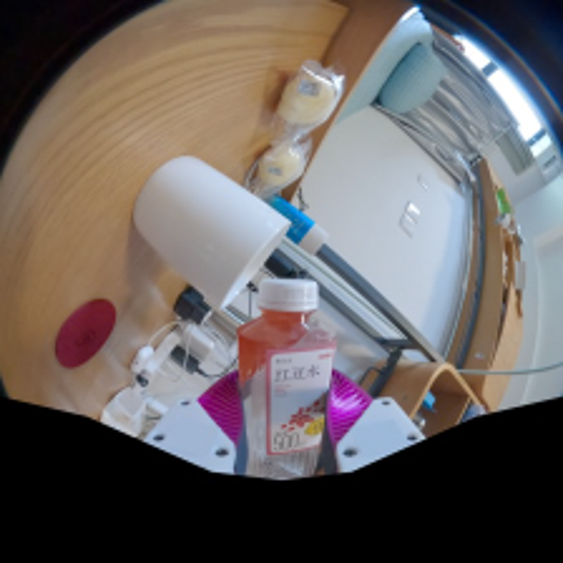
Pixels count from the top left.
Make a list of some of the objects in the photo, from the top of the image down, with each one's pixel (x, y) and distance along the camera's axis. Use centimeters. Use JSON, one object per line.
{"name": "plastic wrapped bread", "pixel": [282, 162], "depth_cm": 21.0}
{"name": "white cylindrical container", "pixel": [194, 217], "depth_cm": 10.7}
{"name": "black power adapter", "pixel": [189, 305], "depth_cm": 33.1}

